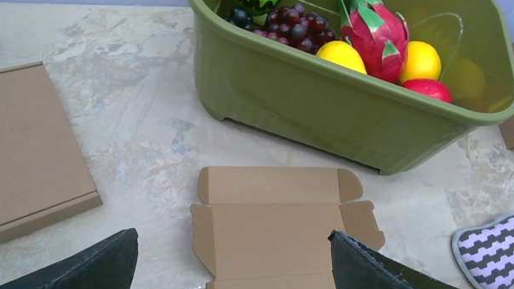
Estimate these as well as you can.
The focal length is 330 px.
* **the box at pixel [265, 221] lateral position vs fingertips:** right 1.1 inches
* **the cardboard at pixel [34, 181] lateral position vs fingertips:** left 8.5 inches
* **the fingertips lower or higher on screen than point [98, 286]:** higher
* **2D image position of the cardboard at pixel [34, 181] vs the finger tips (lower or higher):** higher
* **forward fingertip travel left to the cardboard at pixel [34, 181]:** 5.8 inches
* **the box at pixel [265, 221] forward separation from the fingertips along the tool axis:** 6.1 inches
